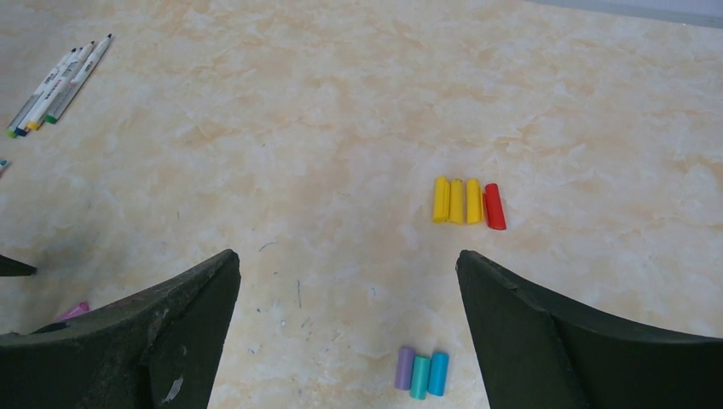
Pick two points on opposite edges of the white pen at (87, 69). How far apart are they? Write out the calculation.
Real size ~ 12.9 cm
Opposite edges: (48, 121), (111, 38)
Size in pixels = sqrt((111 - 48)**2 + (121 - 38)**2) = 104 px
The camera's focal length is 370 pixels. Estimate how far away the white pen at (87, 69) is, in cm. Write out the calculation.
Depth = focal length * real size / size in pixels = 370 * 12.9 / 104 = 45.9 cm
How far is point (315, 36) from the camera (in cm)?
42.3
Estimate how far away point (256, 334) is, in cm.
31.8
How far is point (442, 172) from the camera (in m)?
0.345
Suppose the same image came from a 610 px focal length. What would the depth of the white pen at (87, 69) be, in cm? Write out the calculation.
Depth = focal length * real size / size in pixels = 610 * 12.9 / 104 = 75.7 cm
